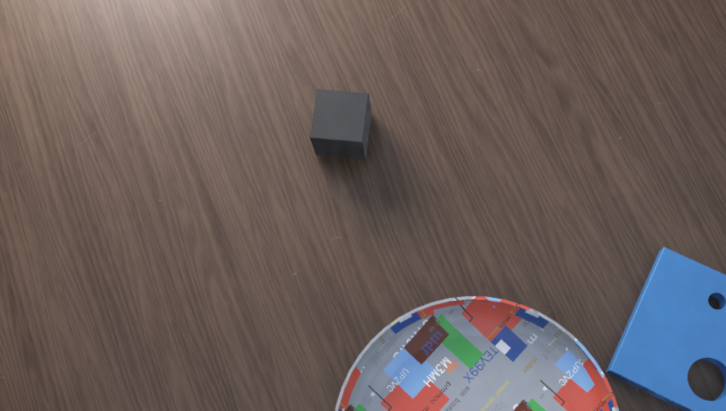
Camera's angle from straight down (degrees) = 16
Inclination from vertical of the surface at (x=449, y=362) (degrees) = 90
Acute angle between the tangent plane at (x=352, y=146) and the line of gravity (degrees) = 0
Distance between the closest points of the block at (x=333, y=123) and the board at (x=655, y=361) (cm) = 19.7
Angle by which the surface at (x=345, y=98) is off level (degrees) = 0
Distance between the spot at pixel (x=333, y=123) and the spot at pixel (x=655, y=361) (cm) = 24.7
